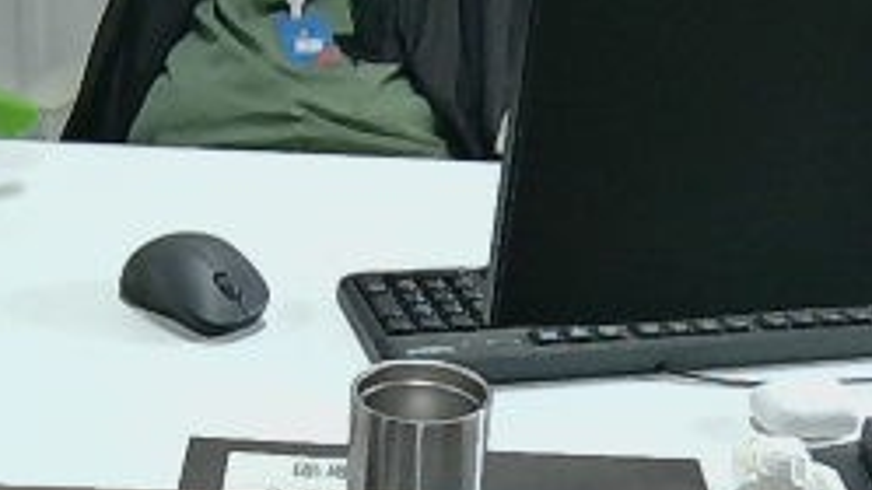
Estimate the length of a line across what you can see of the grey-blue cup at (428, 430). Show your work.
True size ≈ 5.2 cm
Opposite edges: (353, 427), (486, 434)
Size in the image = √((486 - 353)² + (434 - 427)²) = 133 px
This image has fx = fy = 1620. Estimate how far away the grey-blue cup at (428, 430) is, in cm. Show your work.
Distance from the camera = focal length · true size / size in the image = 1620 · 5.2 / 133 = 63.3 cm
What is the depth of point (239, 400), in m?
0.894
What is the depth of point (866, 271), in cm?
71.6
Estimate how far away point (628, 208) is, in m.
0.653
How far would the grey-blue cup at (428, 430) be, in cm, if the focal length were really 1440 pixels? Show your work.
Distance from the camera = focal length · true size / size in the image = 1440 · 5.2 / 133 = 56.3 cm
